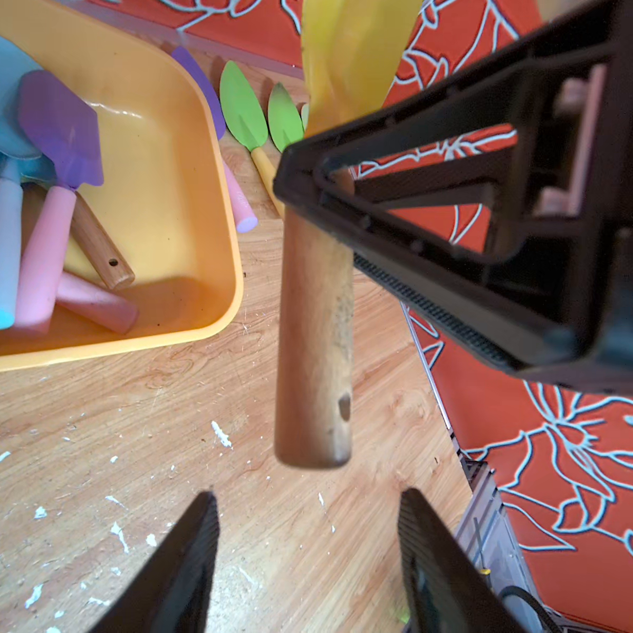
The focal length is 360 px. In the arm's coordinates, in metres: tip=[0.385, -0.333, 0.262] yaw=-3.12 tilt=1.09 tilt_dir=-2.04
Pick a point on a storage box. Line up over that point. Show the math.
Storage box: at (227, 307)
Where the gripper would land: (87, 491)
Offset right in the image ~ 0.057 m
Offset up in the image ~ 0.127 m
Image right, in the arm's axes = (cos(yaw), sin(yaw)) = (cos(-3.12), sin(-3.12)) = (-1.000, -0.022)
Image up, in the arm's axes = (-sin(yaw), cos(yaw)) = (0.022, -1.000)
Move = offset right * image right + offset up * image up = 0.057 * (-1.000, -0.022) + 0.127 * (0.022, -1.000) = (-0.054, -0.128) m
Goal = tip + move = (0.385, -0.333) + (-0.054, -0.128) = (0.331, -0.461) m
Length of the move = sqrt((-0.054)**2 + (-0.128)**2) = 0.139 m
Lined up before moving (within 0.02 m)? 0.139 >= 0.02, so no
